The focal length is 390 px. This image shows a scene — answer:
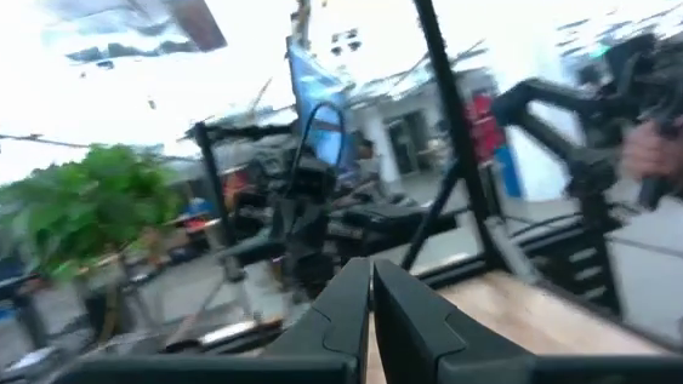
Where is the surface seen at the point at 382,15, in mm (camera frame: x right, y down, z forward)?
(395, -1704, 3841)

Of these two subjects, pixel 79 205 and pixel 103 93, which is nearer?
pixel 79 205

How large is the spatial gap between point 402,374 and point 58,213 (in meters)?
0.535

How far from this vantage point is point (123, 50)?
3548 millimetres

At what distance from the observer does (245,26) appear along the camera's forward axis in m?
3.589

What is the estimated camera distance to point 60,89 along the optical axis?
3508 millimetres

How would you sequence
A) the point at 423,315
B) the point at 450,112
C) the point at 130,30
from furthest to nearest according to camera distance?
the point at 130,30 > the point at 450,112 > the point at 423,315

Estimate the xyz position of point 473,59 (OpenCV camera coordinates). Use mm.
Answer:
(1272, -1271, 3838)

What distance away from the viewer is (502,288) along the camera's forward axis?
57.0 cm

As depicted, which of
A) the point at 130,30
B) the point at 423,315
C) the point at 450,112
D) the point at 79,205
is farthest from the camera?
the point at 130,30

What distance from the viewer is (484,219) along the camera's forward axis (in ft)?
2.451

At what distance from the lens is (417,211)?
81.0cm

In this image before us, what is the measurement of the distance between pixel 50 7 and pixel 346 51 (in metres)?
2.482

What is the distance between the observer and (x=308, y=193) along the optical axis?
1.758ft

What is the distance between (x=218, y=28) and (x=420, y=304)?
12.829 feet

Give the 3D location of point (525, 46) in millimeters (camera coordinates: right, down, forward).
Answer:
(1693, -1336, 3665)

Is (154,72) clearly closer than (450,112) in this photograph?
No

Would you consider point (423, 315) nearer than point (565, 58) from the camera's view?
Yes

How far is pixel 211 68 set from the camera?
374.5cm

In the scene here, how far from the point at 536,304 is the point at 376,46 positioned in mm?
3724

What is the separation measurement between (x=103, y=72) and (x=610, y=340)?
4.192 metres

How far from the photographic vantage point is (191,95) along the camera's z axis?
3776 millimetres

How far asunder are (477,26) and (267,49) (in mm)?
2000
